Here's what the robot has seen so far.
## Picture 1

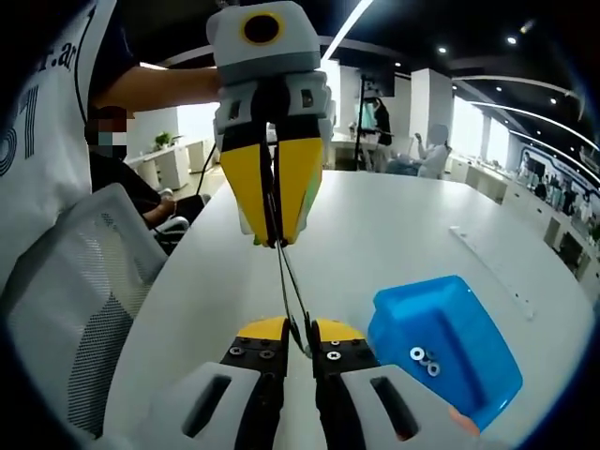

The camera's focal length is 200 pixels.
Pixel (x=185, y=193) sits 100.9 inches from the camera.
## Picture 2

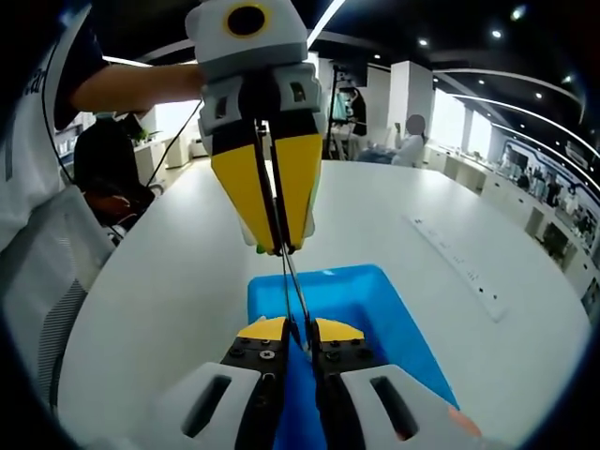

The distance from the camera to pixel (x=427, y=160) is 99.0 inches.
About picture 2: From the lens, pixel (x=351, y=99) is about 64.1 inches away.
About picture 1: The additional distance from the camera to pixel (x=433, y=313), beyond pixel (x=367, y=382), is 5.5 inches.
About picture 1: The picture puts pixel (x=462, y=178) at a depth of 79.8 inches.
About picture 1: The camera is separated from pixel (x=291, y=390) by 5.1 inches.
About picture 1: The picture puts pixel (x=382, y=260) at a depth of 11.2 inches.
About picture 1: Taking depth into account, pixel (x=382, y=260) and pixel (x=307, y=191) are 9.7 inches apart.
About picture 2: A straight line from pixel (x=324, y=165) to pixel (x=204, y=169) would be 17.2 inches long.
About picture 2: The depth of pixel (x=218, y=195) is 17.0 inches.
